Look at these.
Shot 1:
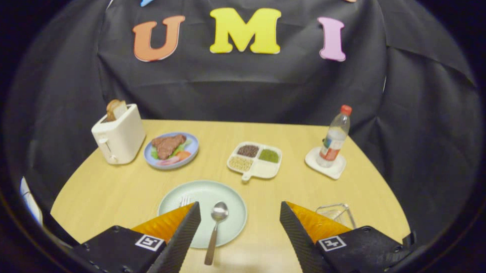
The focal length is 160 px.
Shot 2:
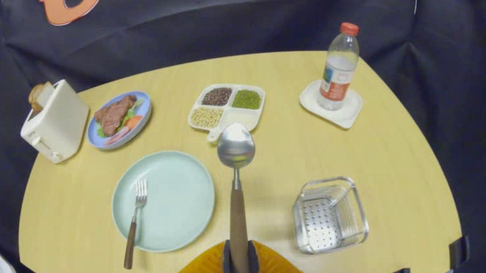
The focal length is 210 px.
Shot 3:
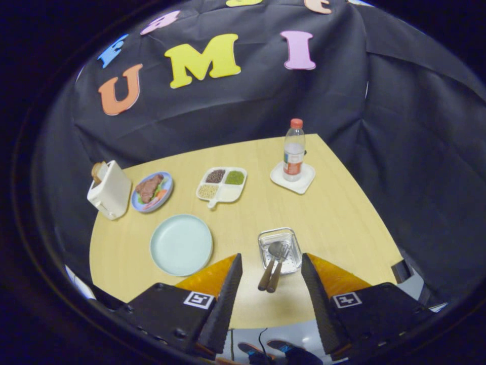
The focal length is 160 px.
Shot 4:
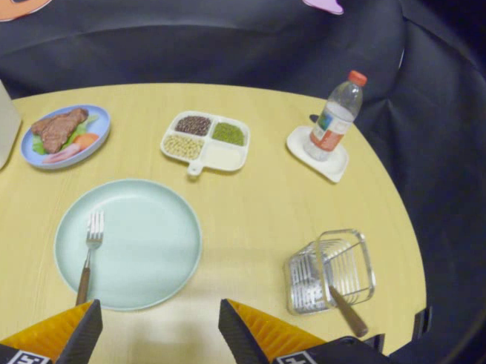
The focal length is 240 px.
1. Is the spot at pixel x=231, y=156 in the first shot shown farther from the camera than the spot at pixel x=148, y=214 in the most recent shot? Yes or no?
yes
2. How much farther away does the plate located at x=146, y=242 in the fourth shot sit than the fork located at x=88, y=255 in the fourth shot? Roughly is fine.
55 mm
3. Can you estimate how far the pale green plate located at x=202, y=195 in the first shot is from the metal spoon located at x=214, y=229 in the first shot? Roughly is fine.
119 mm
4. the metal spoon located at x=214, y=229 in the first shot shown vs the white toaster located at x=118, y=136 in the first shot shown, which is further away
the white toaster
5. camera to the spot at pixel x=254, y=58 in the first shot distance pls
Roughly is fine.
719 mm
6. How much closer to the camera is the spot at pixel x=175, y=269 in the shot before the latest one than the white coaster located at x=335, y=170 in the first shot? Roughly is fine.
95 mm
